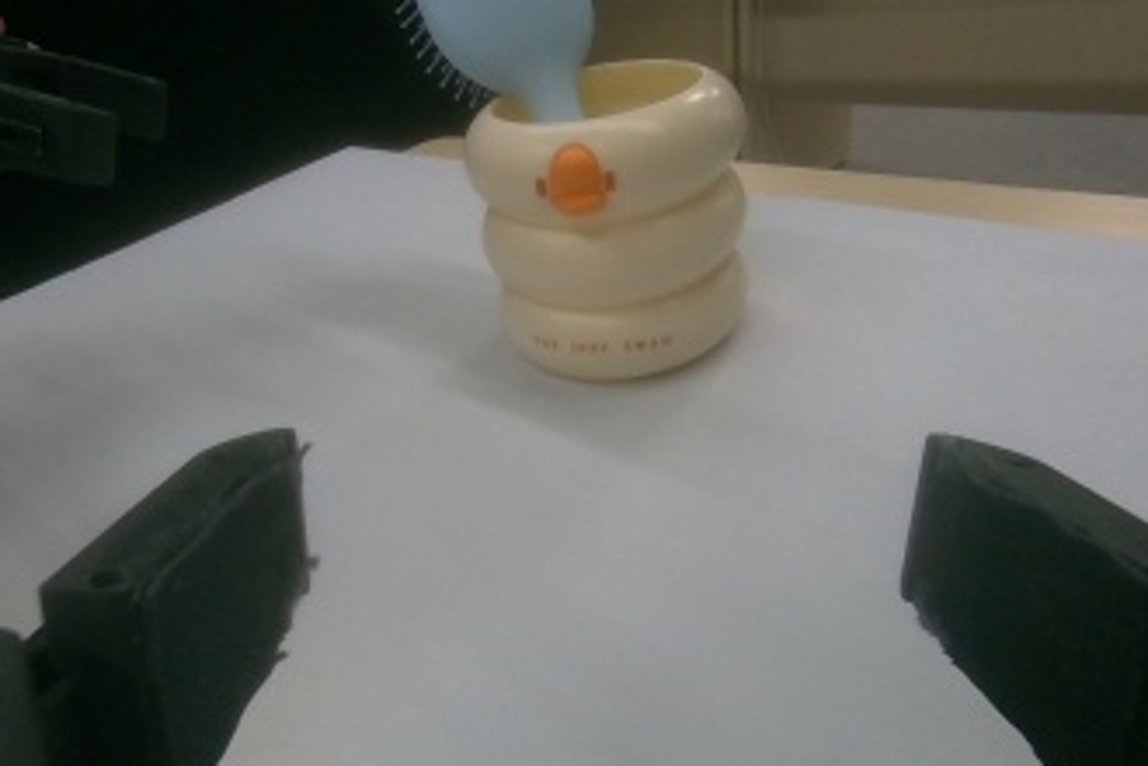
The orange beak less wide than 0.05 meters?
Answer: Yes
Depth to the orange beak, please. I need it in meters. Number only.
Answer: 0.241
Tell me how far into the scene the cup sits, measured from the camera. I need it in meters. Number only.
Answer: 0.252
